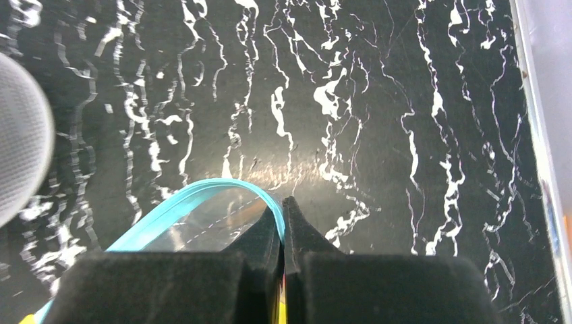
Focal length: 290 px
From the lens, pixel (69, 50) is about 11.4in away.
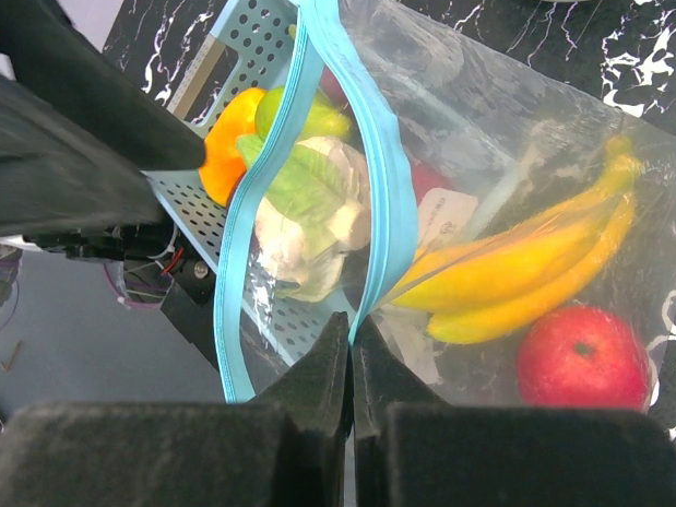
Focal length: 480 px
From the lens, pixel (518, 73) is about 14.0in away.
